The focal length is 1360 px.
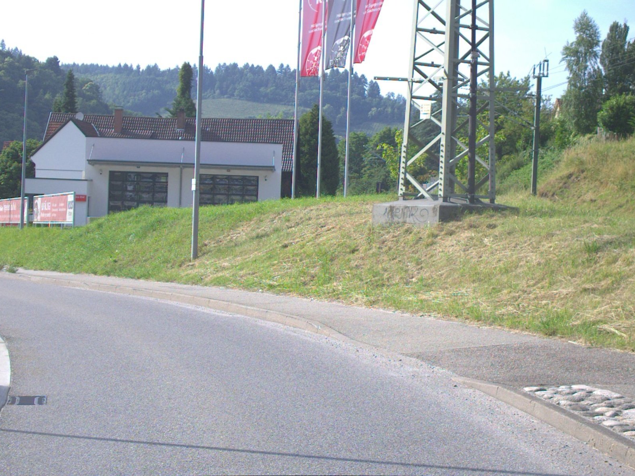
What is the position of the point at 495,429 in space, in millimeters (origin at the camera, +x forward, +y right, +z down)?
(9413, 1230, 1316)

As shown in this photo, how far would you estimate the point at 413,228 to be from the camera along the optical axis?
81.5 ft

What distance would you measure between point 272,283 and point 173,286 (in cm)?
182

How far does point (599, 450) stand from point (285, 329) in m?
9.08

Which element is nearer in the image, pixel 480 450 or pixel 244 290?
pixel 480 450

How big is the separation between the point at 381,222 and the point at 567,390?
15112 mm

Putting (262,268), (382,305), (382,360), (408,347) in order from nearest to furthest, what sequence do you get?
(382,360), (408,347), (382,305), (262,268)

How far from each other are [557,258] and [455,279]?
1976 millimetres

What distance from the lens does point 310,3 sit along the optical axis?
40068 millimetres

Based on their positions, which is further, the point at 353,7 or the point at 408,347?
the point at 353,7

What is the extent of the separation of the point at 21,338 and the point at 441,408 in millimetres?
6664

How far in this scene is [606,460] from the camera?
27.2 feet

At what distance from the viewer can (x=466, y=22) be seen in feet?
82.0

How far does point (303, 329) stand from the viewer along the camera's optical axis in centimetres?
1745

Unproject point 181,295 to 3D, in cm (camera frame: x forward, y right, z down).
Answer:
(2429, -242, 102)

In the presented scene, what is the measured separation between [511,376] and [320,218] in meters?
17.0

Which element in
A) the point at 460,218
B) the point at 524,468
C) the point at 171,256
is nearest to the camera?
the point at 524,468

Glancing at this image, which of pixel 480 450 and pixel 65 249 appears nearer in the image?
pixel 480 450

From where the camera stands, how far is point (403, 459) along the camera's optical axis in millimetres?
8266

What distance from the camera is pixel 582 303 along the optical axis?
55.2 ft

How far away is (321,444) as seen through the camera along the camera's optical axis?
879 centimetres

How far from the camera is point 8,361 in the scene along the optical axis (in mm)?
13074

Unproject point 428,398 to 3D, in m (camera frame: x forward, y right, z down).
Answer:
(10.97, 0.90, 1.29)
